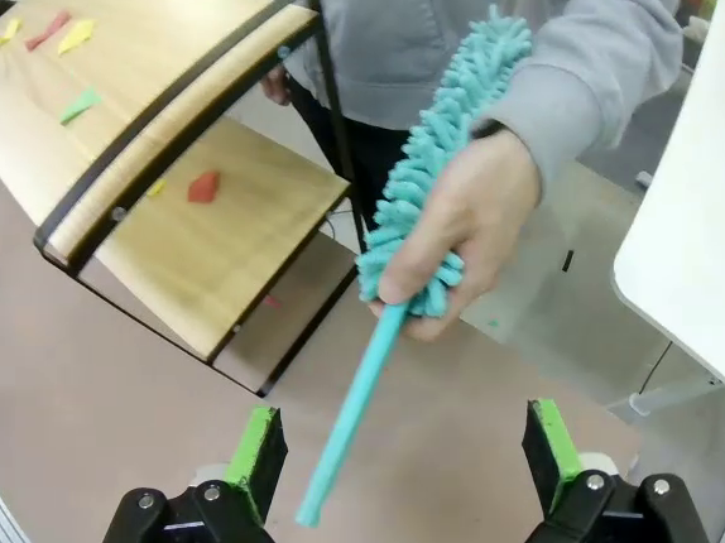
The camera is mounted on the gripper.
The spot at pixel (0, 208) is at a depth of 65.2 centimeters.
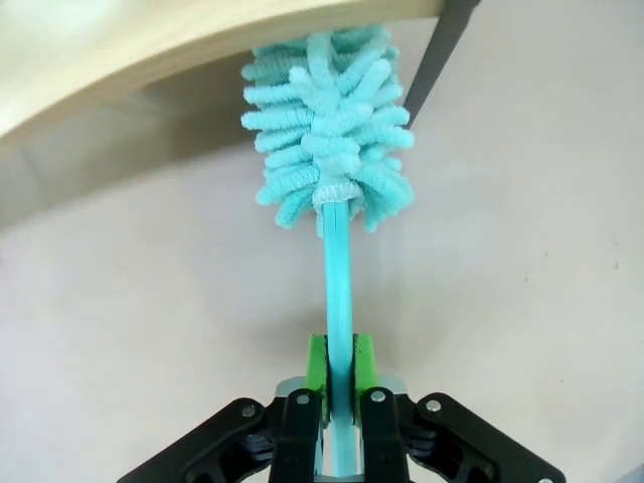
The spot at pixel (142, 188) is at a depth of 25.5 centimeters.
